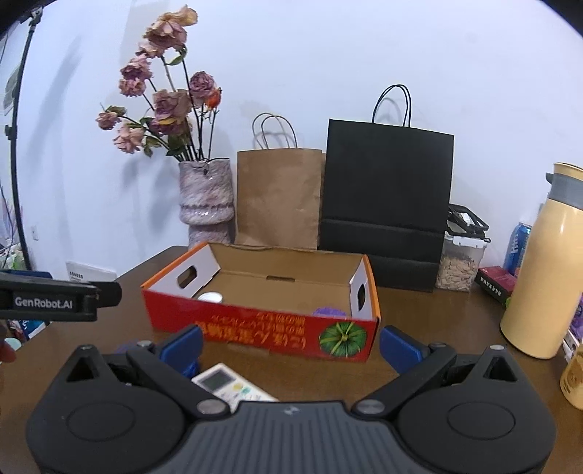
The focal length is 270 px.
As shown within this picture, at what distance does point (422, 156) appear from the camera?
0.436 metres

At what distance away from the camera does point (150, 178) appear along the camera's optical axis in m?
0.702

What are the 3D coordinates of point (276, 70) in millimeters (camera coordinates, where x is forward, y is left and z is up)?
(522, 39, 457)

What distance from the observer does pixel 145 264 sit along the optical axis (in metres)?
0.597

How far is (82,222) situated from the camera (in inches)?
33.16

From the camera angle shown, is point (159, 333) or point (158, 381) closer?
point (158, 381)

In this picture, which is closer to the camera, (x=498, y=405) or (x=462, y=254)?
(x=498, y=405)

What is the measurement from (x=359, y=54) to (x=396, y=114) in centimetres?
16.9

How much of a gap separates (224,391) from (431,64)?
0.729 meters

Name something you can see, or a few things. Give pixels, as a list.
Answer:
- flask (539, 277)

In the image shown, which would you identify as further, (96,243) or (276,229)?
(96,243)

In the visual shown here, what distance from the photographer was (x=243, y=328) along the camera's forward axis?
1.086 feet

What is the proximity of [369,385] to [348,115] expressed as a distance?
0.535m

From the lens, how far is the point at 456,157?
0.505 m

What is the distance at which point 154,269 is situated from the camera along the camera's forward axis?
57.1cm

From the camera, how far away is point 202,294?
0.437 meters

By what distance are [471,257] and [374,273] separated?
0.220 m

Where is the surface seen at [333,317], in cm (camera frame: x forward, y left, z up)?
(30.4, -4.7, -6.2)
